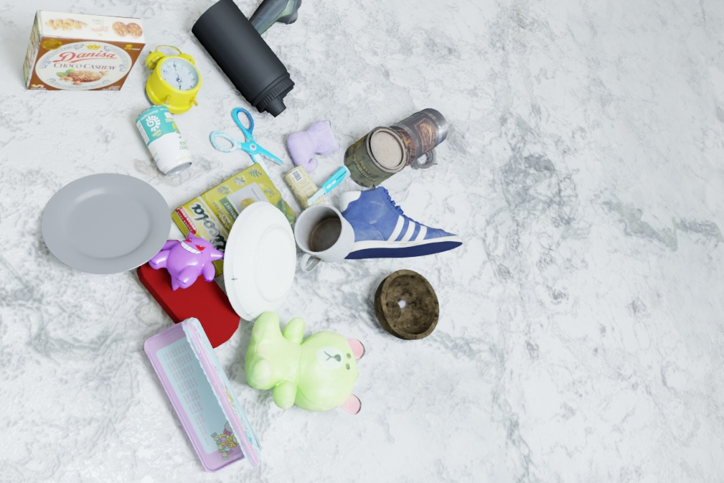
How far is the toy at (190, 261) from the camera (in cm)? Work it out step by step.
Edges: (166, 241), (211, 281)
True span ≈ 8.5 cm
Apparent span = sqrt((211 - 166)^2 + (281 - 241)^2) = 60 px
Focal length ≈ 660 px
Distance = focal length * true span / apparent span = 660 * 8.5 / 60 = 93.5 cm
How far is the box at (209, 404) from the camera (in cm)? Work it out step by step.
Edges: (183, 320), (254, 465)
True span ≈ 21.8 cm
Apparent span = sqrt((254 - 183)^2 + (465 - 320)^2) = 161 px
Distance = focal length * true span / apparent span = 660 * 21.8 / 161 = 89.4 cm
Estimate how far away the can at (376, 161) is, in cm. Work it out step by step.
Edges: (349, 174), (403, 140)
True span ≈ 11.5 cm
Apparent span = sqrt((403 - 349)^2 + (174 - 140)^2) = 64 px
Distance = focal length * true span / apparent span = 660 * 11.5 / 64 = 118.6 cm
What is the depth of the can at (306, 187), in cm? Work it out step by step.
Edges: (293, 167), (316, 204)
True span ≈ 7.4 cm
Apparent span = sqrt((316 - 293)^2 + (204 - 167)^2) = 44 px
Distance = focal length * true span / apparent span = 660 * 7.4 / 44 = 111.0 cm
